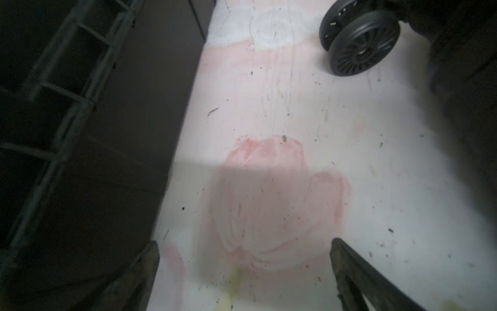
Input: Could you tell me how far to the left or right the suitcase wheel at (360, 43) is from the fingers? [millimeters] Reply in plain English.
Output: Lining my fingers up with the suitcase wheel at (360, 43) takes a sideways move of 95 millimeters to the right.
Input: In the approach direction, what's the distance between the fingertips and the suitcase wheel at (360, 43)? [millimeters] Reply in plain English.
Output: For the fingertips to be even with the suitcase wheel at (360, 43), the arm must advance 104 millimeters.
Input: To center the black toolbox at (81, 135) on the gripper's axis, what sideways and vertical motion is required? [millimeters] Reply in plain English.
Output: The alignment correction needed for the black toolbox at (81, 135) in the end effector's frame is 82 millimeters to the left and 56 millimeters up.
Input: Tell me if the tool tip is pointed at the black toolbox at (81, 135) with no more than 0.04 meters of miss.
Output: no
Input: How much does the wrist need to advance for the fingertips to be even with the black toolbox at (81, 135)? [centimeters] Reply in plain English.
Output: The approach depth from the fingertips to the black toolbox at (81, 135) is about 1.8 centimeters.
